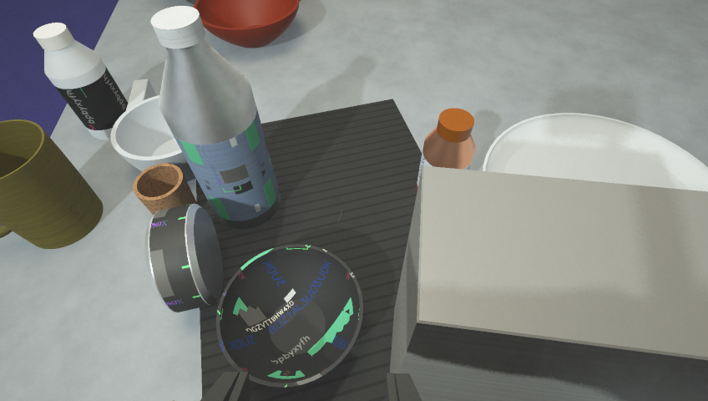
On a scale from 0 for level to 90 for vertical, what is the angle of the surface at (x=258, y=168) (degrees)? 90
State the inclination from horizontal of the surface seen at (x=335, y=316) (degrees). 46
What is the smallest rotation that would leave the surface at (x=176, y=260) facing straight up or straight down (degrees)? 35
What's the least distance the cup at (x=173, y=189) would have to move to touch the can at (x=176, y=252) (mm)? 24
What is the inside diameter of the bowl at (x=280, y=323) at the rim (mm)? 104
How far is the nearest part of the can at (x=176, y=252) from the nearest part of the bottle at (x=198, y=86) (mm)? 14
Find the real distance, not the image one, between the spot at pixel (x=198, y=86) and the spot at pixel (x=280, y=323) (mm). 196
